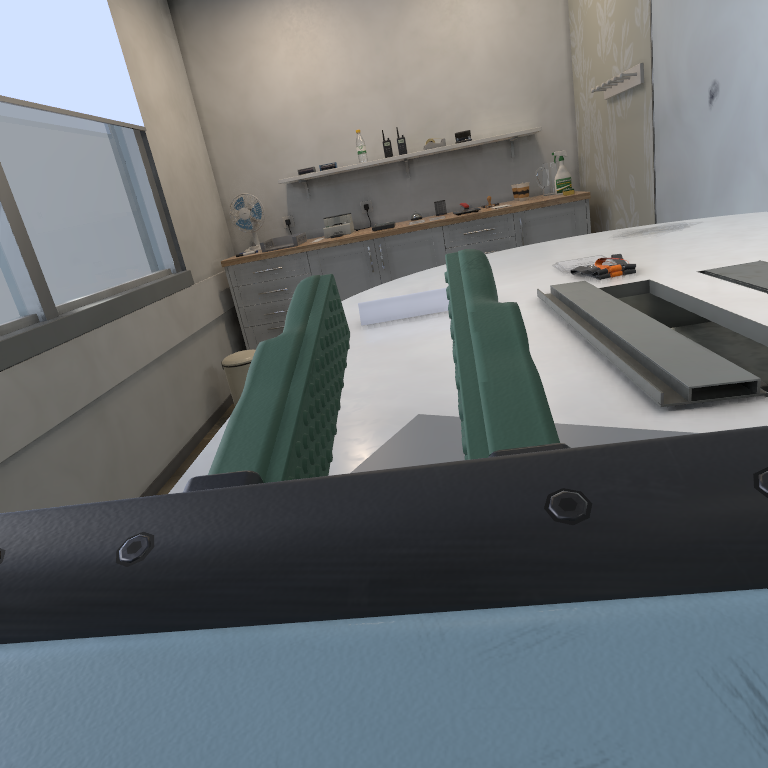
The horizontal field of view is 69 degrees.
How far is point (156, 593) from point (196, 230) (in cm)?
389.0

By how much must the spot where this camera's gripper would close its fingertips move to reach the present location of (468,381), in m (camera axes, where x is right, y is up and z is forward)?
(0.012, -0.024, -0.051)

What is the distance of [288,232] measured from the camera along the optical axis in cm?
419.7

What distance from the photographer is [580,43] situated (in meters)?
3.50

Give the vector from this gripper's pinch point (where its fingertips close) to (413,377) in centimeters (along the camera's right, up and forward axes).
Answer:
(3.7, -1.5, 60.1)

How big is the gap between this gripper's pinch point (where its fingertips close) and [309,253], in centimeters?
364.9

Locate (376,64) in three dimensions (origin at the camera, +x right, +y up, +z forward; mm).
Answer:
(-51, 2184, 3789)

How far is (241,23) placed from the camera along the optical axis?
3748 millimetres

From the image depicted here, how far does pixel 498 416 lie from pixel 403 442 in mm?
285

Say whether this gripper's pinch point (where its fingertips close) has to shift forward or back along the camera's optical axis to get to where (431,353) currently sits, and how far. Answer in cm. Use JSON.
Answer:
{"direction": "forward", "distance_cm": 69.1}

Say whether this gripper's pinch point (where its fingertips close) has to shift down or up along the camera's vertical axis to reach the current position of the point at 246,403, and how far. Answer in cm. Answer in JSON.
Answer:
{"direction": "down", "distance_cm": 2.8}

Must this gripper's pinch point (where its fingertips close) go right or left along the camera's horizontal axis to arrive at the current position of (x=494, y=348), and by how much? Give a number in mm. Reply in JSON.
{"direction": "right", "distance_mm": 18}

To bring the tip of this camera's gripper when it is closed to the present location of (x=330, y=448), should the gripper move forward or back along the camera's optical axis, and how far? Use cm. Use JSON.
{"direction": "back", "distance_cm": 3.1}

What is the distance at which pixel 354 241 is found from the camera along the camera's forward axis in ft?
11.77

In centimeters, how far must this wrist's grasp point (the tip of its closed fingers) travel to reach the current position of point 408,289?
127.3

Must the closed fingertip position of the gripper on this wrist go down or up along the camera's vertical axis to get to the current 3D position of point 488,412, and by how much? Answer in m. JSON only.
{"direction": "down", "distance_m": 0.029}

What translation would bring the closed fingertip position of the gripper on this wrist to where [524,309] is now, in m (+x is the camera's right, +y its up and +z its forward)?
(0.248, 0.109, 0.841)

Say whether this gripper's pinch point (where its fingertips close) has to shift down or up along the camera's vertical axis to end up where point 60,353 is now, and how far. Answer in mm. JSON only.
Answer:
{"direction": "up", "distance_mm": 92}

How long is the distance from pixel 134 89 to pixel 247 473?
3.67 meters

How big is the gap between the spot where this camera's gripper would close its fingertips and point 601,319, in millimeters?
692
